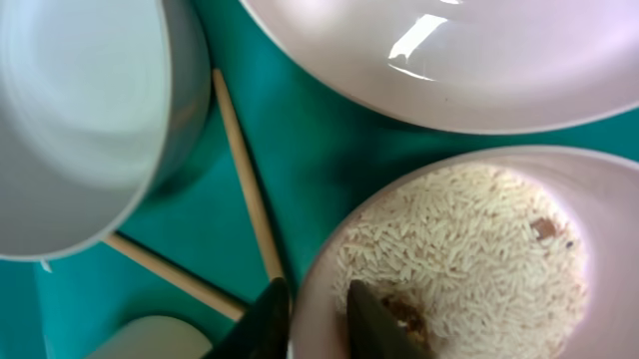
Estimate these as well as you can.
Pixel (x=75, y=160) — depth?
~140 millimeters

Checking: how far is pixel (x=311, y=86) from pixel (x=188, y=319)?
~124 millimeters

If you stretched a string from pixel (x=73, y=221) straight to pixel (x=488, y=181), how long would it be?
~138 millimeters

